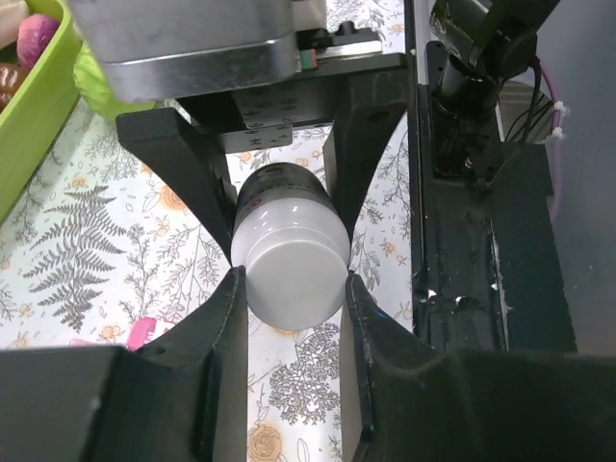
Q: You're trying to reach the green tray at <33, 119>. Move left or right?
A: Left.
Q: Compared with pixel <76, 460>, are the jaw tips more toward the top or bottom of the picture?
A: Top.
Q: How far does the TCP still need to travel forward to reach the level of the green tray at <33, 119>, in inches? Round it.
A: About 10 in.
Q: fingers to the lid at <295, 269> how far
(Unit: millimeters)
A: About 16 mm.
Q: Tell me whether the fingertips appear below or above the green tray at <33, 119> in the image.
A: Below.
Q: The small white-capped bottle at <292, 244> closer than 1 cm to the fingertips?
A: Nope.
